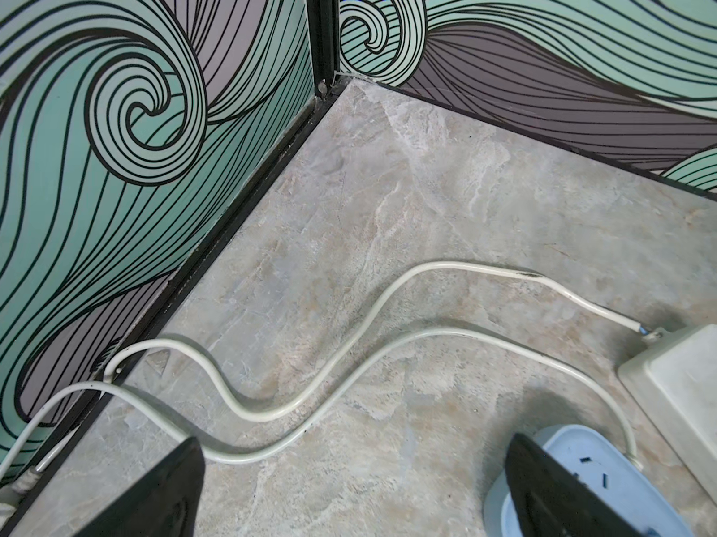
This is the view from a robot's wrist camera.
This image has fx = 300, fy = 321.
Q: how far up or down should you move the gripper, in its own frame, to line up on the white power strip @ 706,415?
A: 8.5 centimeters down
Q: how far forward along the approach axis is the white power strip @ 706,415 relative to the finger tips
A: 8.1 centimeters
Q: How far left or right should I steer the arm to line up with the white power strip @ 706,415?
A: 24.1 centimeters to the right
